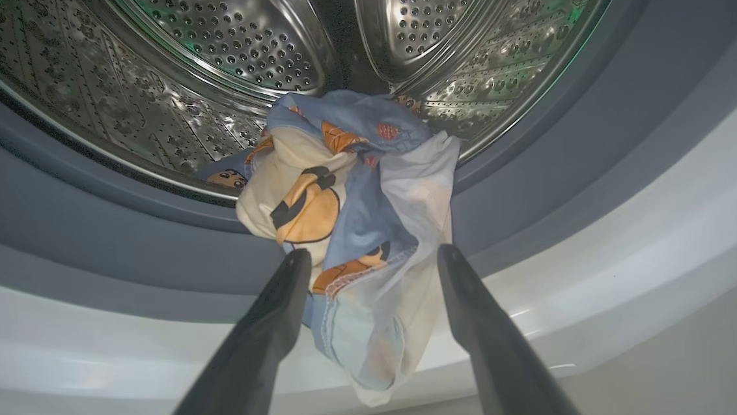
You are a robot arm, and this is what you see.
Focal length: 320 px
<question>How far off is the light-blue cartoon-print clothes at (333, 197) from whoever took this picture (m)? Roughly is fine.</question>
<answer>0.18 m.</answer>
<question>How far off is pixel (43, 281) from whoever took this picture (m)? Roughly is fine.</question>
<answer>0.13 m.</answer>
<question>How far off is pixel (730, 178) from whoever took this picture (m)? Roughly is fine.</question>
<answer>0.14 m.</answer>
